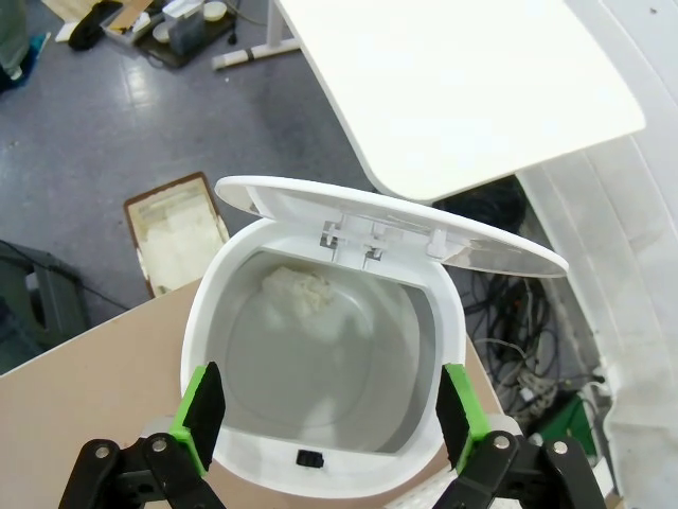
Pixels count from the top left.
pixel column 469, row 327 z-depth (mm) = 1256
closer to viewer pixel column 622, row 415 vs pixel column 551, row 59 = pixel column 551, row 59
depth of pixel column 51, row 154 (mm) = 1104
